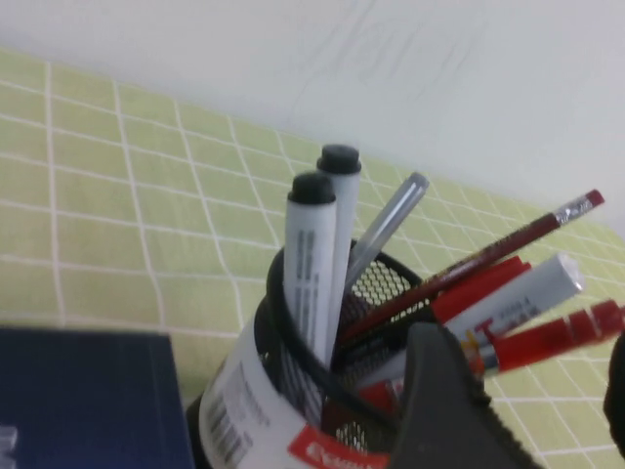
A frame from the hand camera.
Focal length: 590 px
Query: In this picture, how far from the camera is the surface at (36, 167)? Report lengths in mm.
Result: 347 millimeters
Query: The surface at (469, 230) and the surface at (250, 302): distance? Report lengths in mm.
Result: 308 millimeters
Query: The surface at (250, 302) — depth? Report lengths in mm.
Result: 346 millimeters
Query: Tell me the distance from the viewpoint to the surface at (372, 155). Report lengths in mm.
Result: 610 millimeters
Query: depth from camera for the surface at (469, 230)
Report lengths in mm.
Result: 581 millimeters
